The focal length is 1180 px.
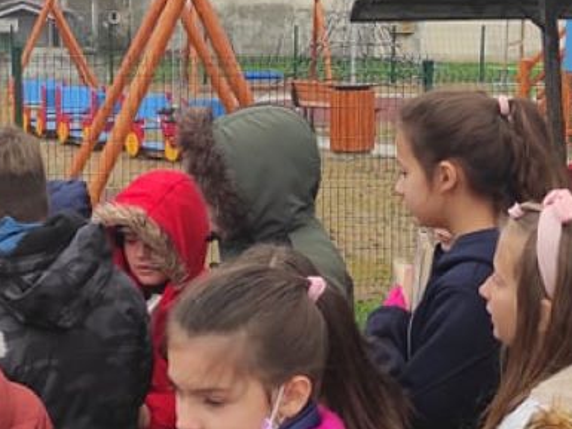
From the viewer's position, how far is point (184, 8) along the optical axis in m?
9.81

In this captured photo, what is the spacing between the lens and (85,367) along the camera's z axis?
94.6 inches

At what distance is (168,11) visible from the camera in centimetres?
873

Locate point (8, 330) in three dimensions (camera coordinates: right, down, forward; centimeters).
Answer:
(-56, 23, 235)

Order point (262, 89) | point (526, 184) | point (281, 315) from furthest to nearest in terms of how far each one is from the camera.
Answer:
point (262, 89)
point (526, 184)
point (281, 315)

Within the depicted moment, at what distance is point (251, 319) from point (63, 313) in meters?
0.63

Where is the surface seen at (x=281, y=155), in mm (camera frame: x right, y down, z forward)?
(-13, -151, 3018)

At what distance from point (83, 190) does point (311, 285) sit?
1481 mm

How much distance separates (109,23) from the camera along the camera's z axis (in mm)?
38348

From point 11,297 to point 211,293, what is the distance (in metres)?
0.61

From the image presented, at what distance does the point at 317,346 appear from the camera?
6.25 feet

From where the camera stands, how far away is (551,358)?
210 centimetres

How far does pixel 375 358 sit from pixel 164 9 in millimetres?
6809

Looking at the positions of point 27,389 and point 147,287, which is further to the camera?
point 147,287

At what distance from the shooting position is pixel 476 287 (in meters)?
2.48

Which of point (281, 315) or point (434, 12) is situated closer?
point (281, 315)

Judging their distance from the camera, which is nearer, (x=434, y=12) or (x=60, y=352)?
(x=60, y=352)

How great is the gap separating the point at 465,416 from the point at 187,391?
0.87 metres

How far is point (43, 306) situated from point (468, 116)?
3.38 feet

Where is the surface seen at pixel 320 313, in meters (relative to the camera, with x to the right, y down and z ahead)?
(0.06, 0.17, 1.95)

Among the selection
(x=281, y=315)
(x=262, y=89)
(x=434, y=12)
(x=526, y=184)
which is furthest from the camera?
(x=262, y=89)

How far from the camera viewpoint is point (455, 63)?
33.0 metres

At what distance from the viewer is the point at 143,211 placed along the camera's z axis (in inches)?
117
